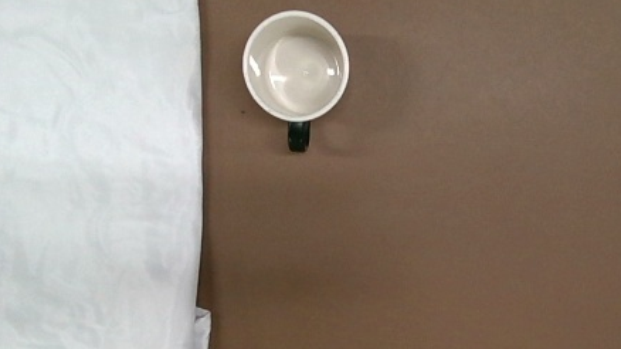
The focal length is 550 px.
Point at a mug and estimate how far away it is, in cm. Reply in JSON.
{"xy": [297, 57], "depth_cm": 56.6}
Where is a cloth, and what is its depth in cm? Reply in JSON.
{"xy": [67, 335], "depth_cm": 60.4}
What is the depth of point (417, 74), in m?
0.568
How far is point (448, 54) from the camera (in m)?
0.563
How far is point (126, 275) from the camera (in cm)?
59.6
